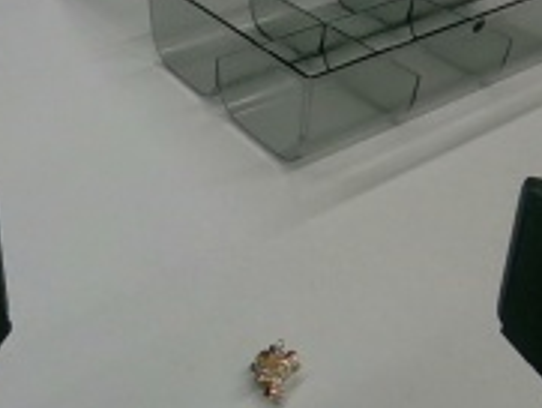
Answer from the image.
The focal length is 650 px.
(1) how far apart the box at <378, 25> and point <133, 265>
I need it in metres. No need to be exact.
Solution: 0.20 metres
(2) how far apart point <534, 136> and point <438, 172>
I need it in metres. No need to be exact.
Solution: 0.05 metres
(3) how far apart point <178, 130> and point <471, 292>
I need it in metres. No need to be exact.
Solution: 0.14 metres
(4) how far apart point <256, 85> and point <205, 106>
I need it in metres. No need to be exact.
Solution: 0.05 metres
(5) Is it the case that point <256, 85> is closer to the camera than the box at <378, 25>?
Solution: yes
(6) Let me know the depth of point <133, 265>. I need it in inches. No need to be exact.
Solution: 9 inches
